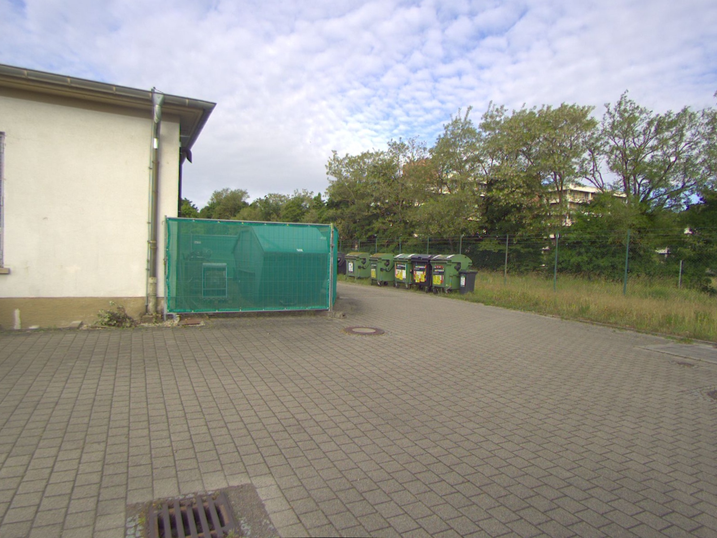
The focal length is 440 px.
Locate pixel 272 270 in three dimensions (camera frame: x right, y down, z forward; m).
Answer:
(-1.89, 0.03, 9.56)

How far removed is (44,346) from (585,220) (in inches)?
1274

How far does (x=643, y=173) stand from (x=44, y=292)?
32986 mm

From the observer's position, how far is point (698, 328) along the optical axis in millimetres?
9002

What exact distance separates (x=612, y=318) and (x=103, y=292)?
10.8 meters

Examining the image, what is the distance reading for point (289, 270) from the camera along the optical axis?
9.57 meters

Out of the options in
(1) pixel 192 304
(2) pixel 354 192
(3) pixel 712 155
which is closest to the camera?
(1) pixel 192 304

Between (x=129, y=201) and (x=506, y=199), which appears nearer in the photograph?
(x=129, y=201)

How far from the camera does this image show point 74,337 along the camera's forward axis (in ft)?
20.8

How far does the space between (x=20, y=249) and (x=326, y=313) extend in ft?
19.1

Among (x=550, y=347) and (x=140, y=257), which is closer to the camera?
(x=550, y=347)

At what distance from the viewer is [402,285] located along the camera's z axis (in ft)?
58.4

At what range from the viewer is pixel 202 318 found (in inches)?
328

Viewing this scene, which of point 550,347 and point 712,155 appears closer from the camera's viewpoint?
point 550,347

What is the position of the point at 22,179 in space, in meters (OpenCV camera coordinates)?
(-5.84, -1.50, 7.36)

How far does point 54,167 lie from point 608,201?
89.2 ft

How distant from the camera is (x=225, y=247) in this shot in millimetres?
8792

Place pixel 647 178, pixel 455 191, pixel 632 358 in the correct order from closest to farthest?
pixel 632 358 → pixel 647 178 → pixel 455 191

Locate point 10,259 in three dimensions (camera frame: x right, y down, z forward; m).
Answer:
(-6.04, -0.16, 7.34)

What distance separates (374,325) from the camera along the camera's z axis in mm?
8435

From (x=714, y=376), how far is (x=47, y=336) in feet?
30.7

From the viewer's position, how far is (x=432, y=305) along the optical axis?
11.8 m

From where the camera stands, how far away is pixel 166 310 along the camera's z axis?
847 cm
